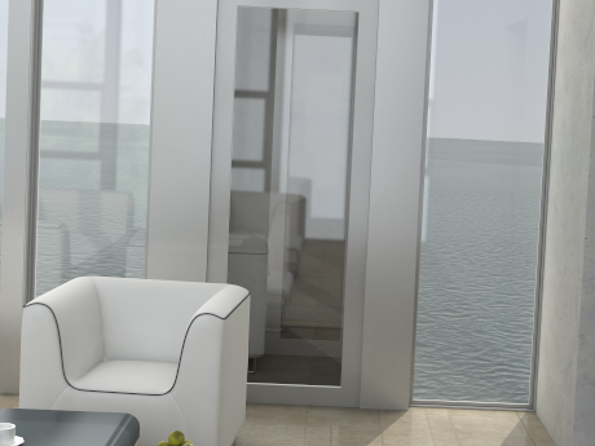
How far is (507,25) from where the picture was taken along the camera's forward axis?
575cm

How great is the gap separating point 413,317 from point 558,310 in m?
0.79

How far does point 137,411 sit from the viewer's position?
4609mm

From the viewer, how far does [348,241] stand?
19.0ft

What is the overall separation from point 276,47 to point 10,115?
53.5 inches

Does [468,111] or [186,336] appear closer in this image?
[186,336]

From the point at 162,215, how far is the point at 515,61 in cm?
195

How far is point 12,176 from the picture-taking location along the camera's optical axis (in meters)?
5.80

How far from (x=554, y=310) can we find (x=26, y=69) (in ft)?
9.36

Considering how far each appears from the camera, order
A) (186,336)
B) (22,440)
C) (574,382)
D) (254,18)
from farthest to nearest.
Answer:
(254,18) → (574,382) → (186,336) → (22,440)

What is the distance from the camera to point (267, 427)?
5484 millimetres

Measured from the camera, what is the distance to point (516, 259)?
587 cm

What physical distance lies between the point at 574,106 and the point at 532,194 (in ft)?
2.40

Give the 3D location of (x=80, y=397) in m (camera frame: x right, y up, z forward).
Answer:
(-0.86, -0.69, 4.64)

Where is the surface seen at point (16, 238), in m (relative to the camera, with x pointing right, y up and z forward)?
(-1.40, -0.07, 5.83)

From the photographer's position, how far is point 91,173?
19.4 feet

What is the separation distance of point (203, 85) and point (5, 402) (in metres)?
1.83

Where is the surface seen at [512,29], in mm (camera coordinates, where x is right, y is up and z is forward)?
(1094, 985, 5744)

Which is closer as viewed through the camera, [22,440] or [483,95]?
[22,440]

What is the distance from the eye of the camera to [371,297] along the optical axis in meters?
5.80

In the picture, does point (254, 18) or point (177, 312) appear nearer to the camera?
point (177, 312)

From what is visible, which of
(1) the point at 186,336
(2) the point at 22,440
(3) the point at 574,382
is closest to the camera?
(2) the point at 22,440

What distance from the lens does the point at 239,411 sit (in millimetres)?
5037
